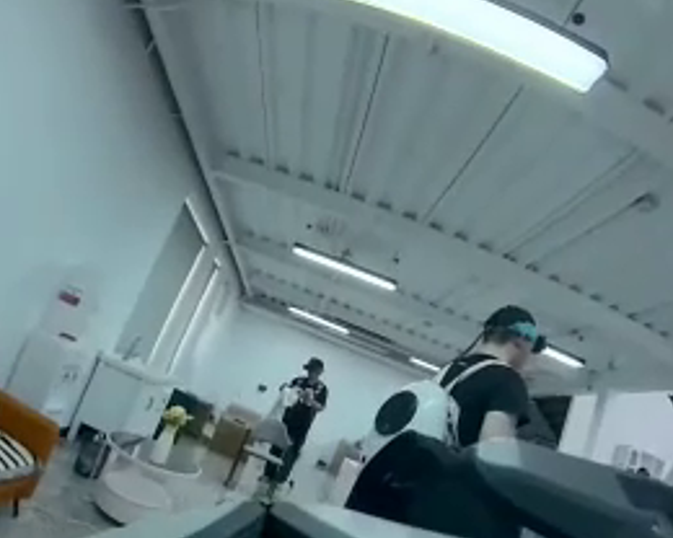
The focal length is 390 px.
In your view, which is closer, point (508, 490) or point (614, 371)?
point (508, 490)

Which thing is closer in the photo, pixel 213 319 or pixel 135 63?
pixel 135 63

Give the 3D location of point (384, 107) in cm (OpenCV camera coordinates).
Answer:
(32.4, -104.1, 248.4)

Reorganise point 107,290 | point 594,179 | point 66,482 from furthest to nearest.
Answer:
point 107,290
point 594,179
point 66,482

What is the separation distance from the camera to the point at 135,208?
2.811 metres

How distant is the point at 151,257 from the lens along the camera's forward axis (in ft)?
10.976

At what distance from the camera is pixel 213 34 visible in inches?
88.70

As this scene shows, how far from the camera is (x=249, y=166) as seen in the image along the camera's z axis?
355.2cm

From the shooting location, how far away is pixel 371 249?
4495mm

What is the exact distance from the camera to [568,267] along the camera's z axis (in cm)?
334.9

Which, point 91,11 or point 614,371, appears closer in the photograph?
point 91,11

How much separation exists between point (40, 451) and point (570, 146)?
10.665 feet

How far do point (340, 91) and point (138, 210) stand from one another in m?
1.785

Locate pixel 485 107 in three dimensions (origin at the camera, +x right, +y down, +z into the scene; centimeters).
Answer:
(87.4, -93.8, 220.6)

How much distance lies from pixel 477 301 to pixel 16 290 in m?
4.618

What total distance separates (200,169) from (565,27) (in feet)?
10.830

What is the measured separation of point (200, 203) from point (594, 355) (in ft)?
16.601

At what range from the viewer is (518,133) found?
89.91 inches

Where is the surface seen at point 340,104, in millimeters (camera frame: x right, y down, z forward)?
(46, -1109, 2584)

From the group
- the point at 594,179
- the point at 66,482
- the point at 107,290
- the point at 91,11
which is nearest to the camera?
the point at 91,11

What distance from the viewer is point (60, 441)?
8.113ft

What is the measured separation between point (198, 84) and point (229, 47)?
0.496 meters

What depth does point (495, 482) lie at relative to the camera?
128 millimetres
